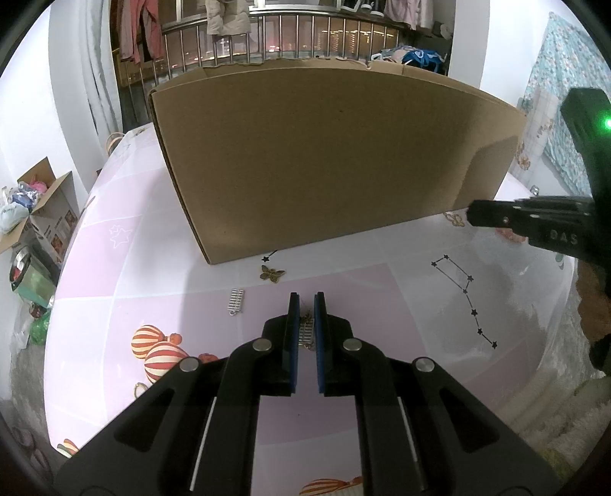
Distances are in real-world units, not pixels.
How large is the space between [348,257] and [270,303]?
0.194ft

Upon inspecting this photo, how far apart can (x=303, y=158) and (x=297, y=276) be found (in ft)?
0.231

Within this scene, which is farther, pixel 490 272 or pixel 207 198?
pixel 490 272

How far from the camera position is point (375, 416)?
4.6 centimetres

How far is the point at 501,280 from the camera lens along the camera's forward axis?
13.9 cm

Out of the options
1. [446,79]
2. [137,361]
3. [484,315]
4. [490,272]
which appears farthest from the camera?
[446,79]

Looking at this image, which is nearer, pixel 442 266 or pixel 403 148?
pixel 403 148

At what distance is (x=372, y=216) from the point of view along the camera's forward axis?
0.160m

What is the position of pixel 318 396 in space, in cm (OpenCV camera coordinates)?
(0.5, 7.4, 9.6)

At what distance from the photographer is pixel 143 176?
237 millimetres

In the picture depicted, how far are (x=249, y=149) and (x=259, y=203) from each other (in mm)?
33

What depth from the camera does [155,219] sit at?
180mm

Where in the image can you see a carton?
(54,225)

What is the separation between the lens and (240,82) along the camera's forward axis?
7.4cm

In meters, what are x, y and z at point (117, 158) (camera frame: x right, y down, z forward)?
(-0.347, -0.155, 0.298)

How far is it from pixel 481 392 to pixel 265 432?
0.121 meters

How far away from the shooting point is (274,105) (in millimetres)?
86

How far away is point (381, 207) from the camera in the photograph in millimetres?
156
